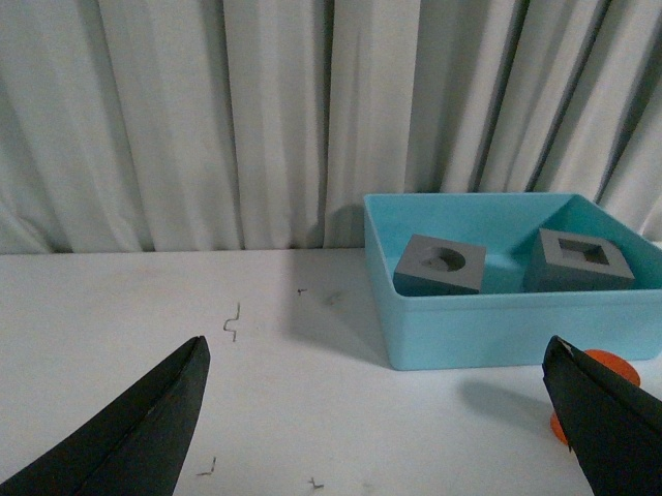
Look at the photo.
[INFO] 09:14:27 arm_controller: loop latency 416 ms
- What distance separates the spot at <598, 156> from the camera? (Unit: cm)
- 58.8 centimeters
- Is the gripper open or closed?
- It's open.
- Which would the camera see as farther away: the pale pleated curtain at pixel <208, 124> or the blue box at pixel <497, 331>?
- the pale pleated curtain
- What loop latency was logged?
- 416 ms
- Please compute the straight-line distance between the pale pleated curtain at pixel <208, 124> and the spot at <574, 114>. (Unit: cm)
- 48.0 centimeters
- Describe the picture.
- An open gripper with two black fingers is over a white table with a light blue bin holding two grey blocks, an orange object near the right finger, and a pale curtain behind.
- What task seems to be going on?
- The robot seems to be sorting shaped blocks into a bin.
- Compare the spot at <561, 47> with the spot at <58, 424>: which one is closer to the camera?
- the spot at <58, 424>
